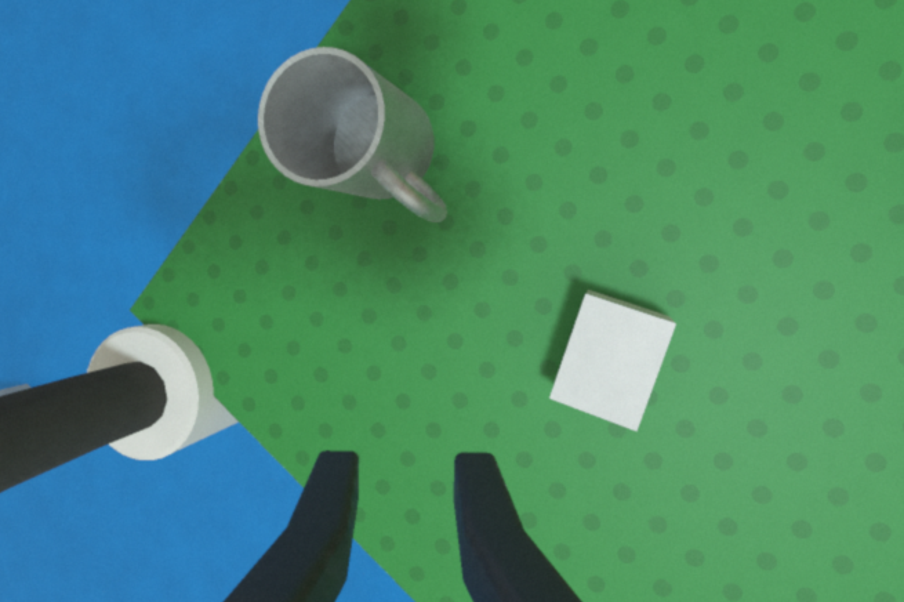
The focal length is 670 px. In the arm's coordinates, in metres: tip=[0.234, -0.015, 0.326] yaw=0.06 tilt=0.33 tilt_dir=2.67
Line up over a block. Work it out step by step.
Block: pixel (613, 359)
Where the gripper would land: (539, 329)
Gap right in the image ≈ 0.042 m
Gap up in the image ≈ -0.010 m
Image right, in the arm's axes = (cos(yaw), sin(yaw)) = (cos(0.06), sin(0.06)) = (0.998, 0.060)
Image up, in the arm's axes = (-sin(yaw), cos(yaw)) = (-0.060, 0.998)
Move = gap right × image right + gap up × image up = 0.042 × (0.998, 0.060) + (-0.010) × (-0.060, 0.998) = (0.043, -0.007) m
New position = tip + move = (0.234, -0.015) + (0.043, -0.007) = (0.277, -0.022) m
Length of the move = √(0.043² + (-0.007)²) = 0.044 m
Already lined up (within 0.02 m)? 0.044 ≥ 0.02, so no
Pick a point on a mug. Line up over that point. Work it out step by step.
Mug: pixel (340, 127)
Where the gripper would land: (539, 329)
Gap right in the image ≈ -0.124 m
Gap up in the image ≈ 0.121 m
Image right, in the arm's axes = (cos(yaw), sin(yaw)) = (cos(0.06), sin(0.06)) = (0.998, 0.060)
Image up, in the arm's axes = (-sin(yaw), cos(yaw)) = (-0.060, 0.998)
Move = gap right × image right + gap up × image up = -0.124 × (0.998, 0.060) + 0.121 × (-0.060, 0.998) = (-0.131, 0.113) m
New position = tip + move = (0.234, -0.015) + (-0.131, 0.113) = (0.103, 0.098) m
Length of the move = √((-0.131)² + 0.113²) = 0.173 m
Already lined up (within 0.02 m)? 0.173 ≥ 0.02, so no
